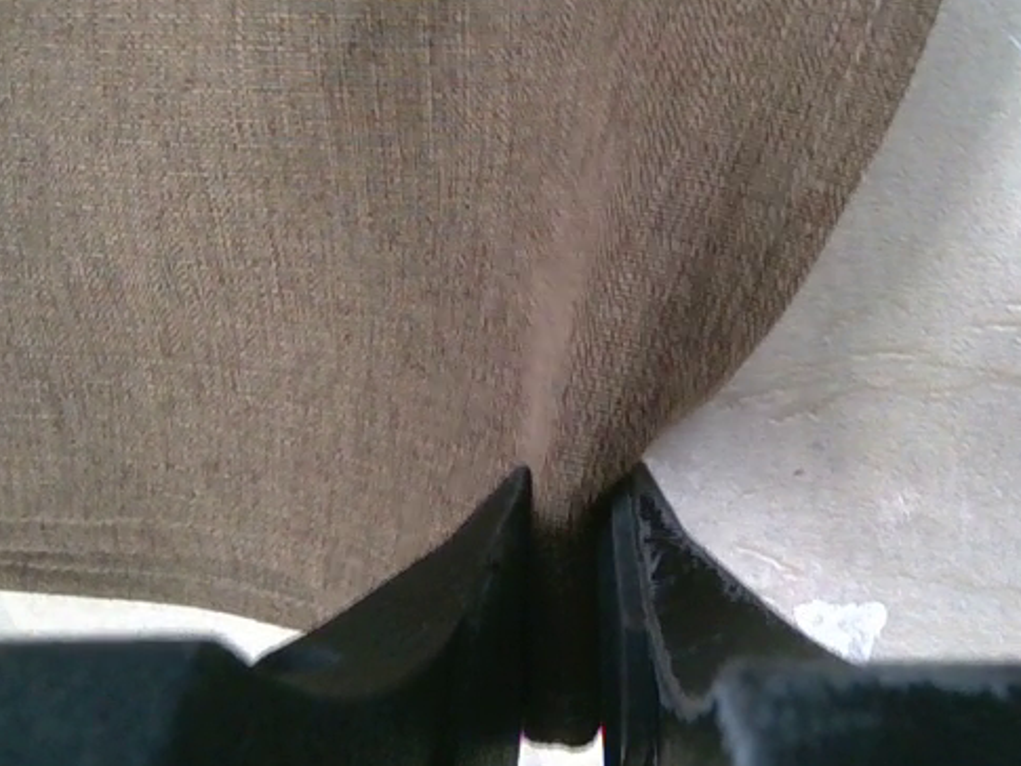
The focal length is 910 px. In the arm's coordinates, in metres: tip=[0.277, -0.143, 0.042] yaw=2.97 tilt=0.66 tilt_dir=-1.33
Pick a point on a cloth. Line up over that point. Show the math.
Cloth: at (333, 135)
Spot straight below the gripper: (629, 434)
Error right in the picture ≈ -0.056 m
Error up in the picture ≈ 0.055 m
Picture right, in the arm's axes = (cos(yaw), sin(yaw)) = (cos(2.97), sin(2.97)) = (-0.985, 0.171)
Picture up, in the arm's axes = (-sin(yaw), cos(yaw)) = (-0.171, -0.985)
Move = error right * picture right + error up * picture up = -0.056 * (-0.985, 0.171) + 0.055 * (-0.171, -0.985) = (0.046, -0.064) m
Goal = tip + move = (0.277, -0.143) + (0.046, -0.064) = (0.323, -0.207) m
Distance to move = sqrt(0.046^2 + (-0.064)^2) = 0.079 m
Lined up before the move (within 0.02 m)? 0.079 >= 0.02, so no
